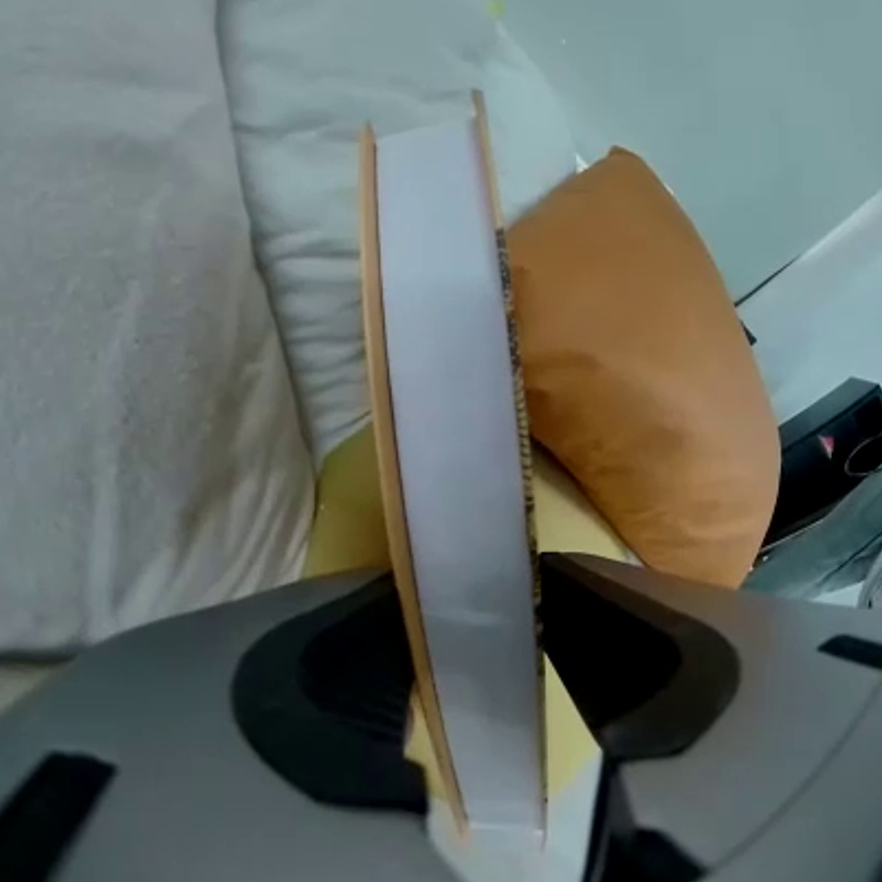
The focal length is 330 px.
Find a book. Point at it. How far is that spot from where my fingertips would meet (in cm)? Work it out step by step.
Where the fingertips would meet: at (497, 554), depth ~ 11.0 cm
Book: at (454, 482), depth ~ 7.7 cm
Forward = object depth - fingertip depth = 7.7 - 11.0 = -3.3 cm
Right of the fingertips ~ -1.3 cm
Down from the fingertips ~ -3.4 cm
Straight-line distance = sqrt(forward**2 + right**2 + down**2) = sqrt((-3.3)**2 + (-1.3)**2 + (-3.4)**2) = 4.9 cm
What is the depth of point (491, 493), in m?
0.077
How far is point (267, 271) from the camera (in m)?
0.140
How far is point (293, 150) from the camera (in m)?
0.113
